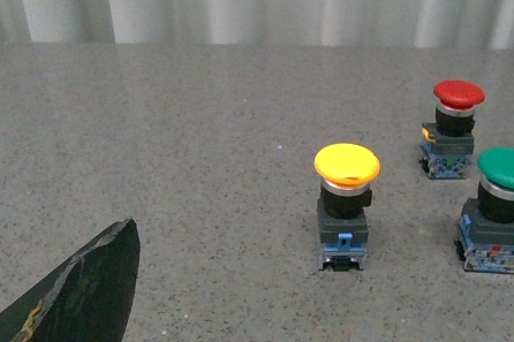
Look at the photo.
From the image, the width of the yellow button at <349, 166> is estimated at 0.038 m.
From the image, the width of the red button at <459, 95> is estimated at 0.036 m.
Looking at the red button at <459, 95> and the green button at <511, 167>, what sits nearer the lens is the green button.
